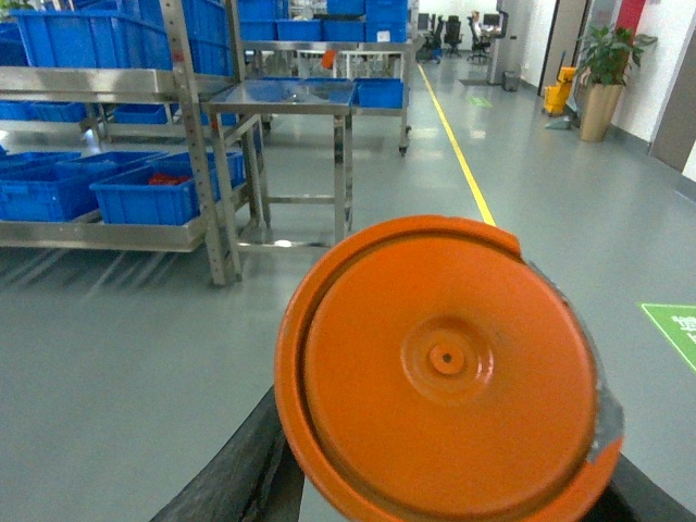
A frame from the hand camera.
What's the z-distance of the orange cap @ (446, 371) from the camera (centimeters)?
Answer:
Approx. 6.6 centimeters.
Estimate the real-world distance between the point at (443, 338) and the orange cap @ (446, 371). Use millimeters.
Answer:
Approx. 5 millimeters.
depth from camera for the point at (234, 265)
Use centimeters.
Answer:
Approx. 197.9 centimeters.
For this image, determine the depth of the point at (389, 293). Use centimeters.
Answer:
Approx. 6.6 centimeters.
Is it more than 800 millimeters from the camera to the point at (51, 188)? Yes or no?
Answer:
Yes.
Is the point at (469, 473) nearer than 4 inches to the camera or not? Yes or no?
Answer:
Yes.
